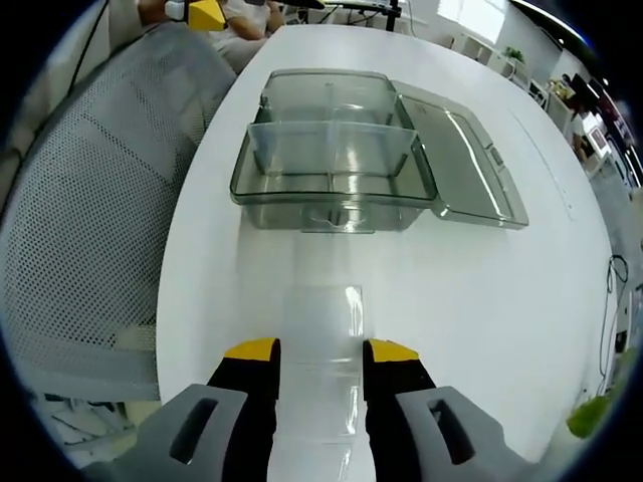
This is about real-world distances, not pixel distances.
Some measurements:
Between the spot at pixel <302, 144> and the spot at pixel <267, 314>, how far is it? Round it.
5 in

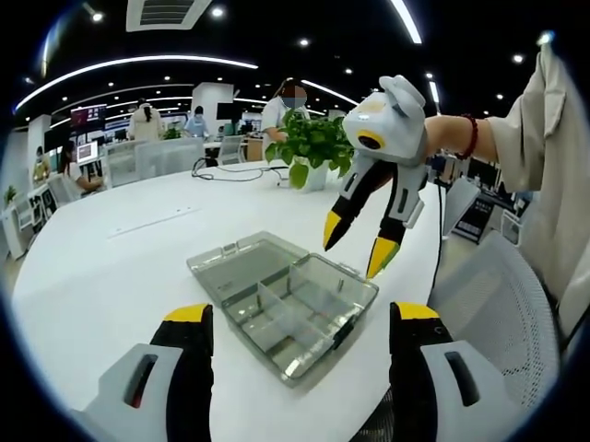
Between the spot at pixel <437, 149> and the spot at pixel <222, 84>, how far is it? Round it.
239 in

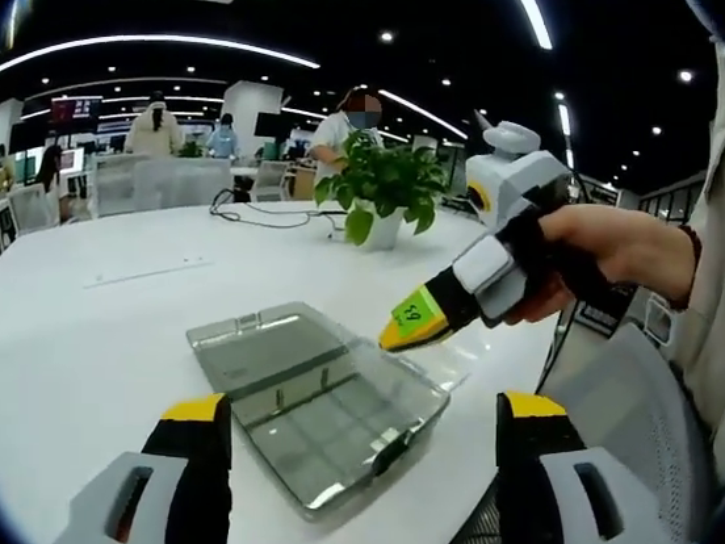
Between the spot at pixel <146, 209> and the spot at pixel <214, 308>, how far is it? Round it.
33 in

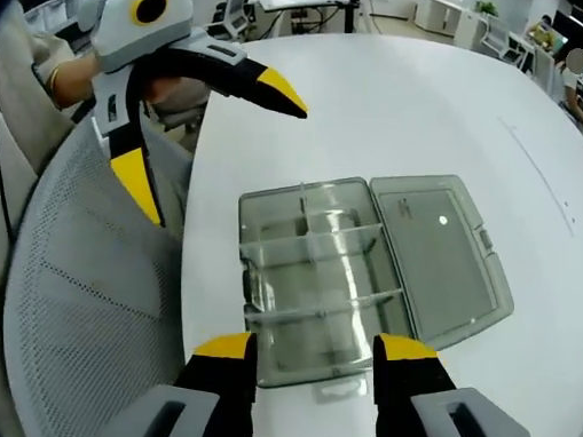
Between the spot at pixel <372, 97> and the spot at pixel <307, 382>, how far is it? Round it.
16 in

